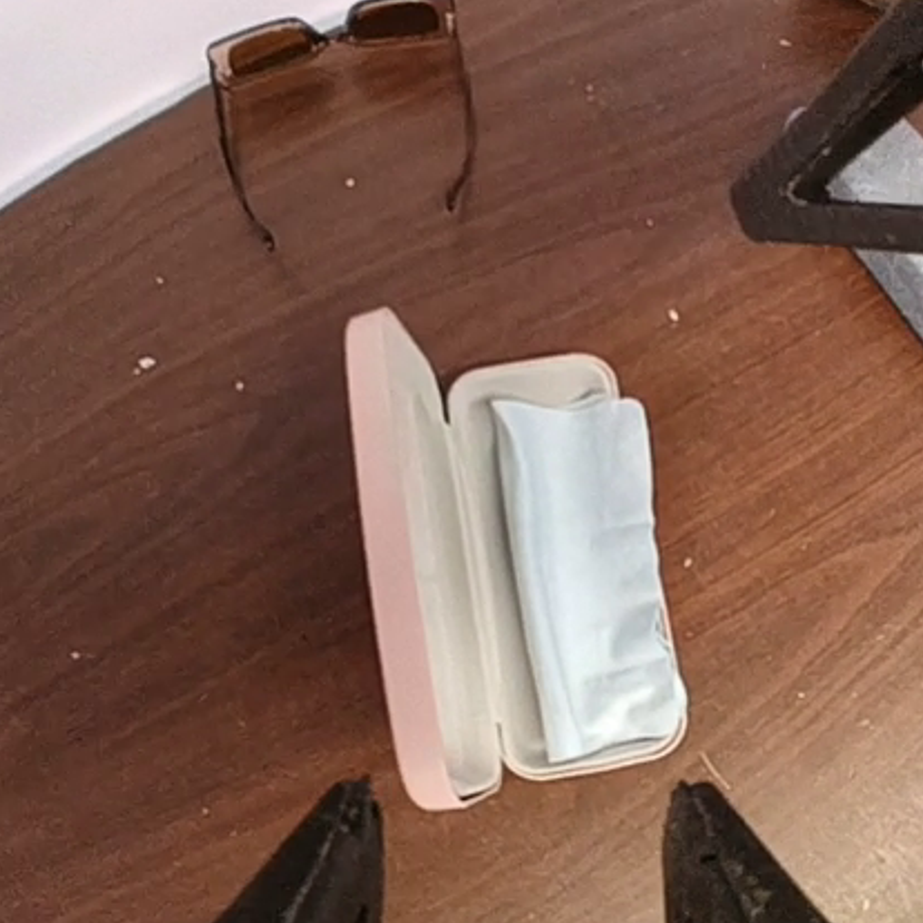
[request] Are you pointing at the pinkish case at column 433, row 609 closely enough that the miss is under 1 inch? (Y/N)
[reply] N
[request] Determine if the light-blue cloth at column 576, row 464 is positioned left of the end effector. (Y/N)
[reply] N
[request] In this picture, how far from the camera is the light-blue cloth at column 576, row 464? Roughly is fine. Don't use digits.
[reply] Twelve inches
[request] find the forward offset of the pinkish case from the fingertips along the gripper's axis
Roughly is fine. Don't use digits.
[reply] Five inches
